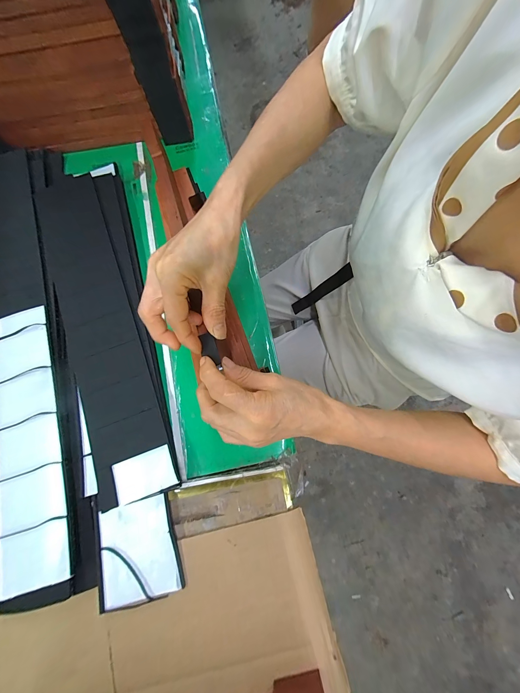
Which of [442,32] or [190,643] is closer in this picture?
[442,32]

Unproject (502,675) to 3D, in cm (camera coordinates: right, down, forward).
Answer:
(74.7, 101.5, 81.9)

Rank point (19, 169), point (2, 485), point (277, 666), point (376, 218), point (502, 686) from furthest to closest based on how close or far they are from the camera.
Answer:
point (502, 686), point (19, 169), point (2, 485), point (277, 666), point (376, 218)

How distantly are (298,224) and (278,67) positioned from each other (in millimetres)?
926

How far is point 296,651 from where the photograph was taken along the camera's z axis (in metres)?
0.30

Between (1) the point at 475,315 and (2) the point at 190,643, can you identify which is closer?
(1) the point at 475,315

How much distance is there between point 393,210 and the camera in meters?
0.21

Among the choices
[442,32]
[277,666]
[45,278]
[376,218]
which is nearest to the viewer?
[442,32]

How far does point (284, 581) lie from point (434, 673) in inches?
42.39

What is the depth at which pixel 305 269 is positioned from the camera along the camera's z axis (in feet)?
1.77

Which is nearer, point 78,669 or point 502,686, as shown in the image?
point 78,669

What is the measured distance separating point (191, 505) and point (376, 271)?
1.158ft

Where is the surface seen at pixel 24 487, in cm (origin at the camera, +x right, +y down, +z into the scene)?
(-29.6, 17.7, 33.4)

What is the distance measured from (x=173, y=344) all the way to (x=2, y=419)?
0.31 meters

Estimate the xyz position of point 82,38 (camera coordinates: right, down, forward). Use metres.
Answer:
(-0.229, -0.399, 0.344)

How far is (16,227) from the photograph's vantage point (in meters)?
0.42

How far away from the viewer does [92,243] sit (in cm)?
41.3

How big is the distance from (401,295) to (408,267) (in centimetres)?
2.6

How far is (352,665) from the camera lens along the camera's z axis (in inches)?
33.08

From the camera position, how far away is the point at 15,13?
31.5cm

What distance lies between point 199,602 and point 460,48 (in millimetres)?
538

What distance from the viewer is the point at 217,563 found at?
1.059ft

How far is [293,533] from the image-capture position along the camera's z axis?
333mm
